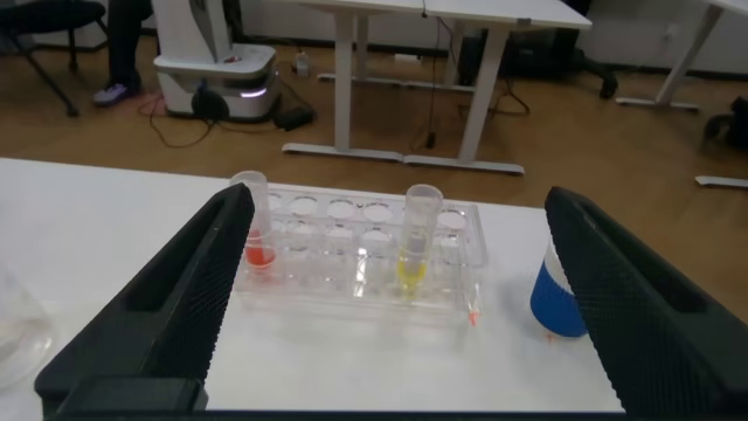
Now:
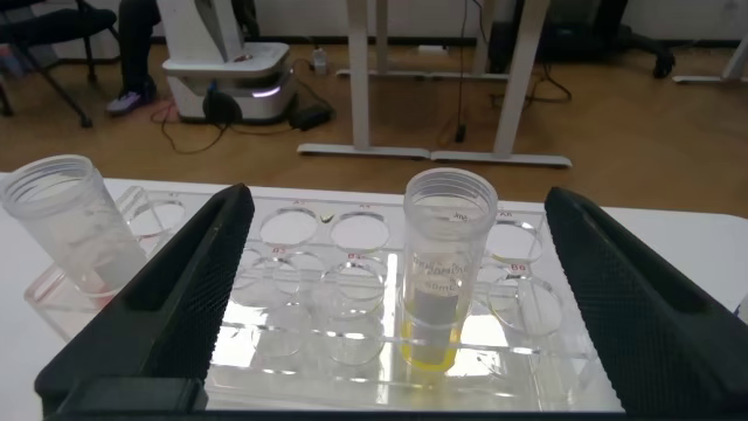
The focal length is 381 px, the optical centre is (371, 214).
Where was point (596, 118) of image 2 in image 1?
[549, 132]
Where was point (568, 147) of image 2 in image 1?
[523, 157]
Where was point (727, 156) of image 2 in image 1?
[652, 170]
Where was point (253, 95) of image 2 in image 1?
[240, 95]
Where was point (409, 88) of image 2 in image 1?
[385, 95]
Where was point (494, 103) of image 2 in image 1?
[461, 113]
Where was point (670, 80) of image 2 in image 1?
[613, 100]
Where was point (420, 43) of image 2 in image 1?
[396, 52]
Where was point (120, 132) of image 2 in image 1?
[108, 123]
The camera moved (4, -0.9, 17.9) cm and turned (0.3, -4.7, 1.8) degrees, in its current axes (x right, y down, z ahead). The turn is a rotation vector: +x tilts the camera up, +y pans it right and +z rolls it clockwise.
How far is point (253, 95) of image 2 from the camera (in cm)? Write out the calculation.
Same point in image 1: (240, 95)
Lens distortion: small
Without the rotation = (240, 95) rotated by (-0.3, 4.7, -1.8) degrees = (271, 104)
Shift in x = 271 - 253 = 18 px
Pixels from centre = 271 - 371 = -100 px
Depth = (focal length * move right - pixels from centre * move ahead) / shift = (381 * 4 - (-100) * 17.9) / 18 = (1524 - (-1790)) / 18 = 3314 / 18 = 184.1 cm
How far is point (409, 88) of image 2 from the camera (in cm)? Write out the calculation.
Same point in image 1: (385, 95)
Lens distortion: small
Without the rotation = (385, 95) rotated by (-0.3, 4.7, -1.8) degrees = (413, 96)
Shift in y = 96 - 88 = 8 px, too small to triangulate
Depth by eye ≈ 226.5 cm
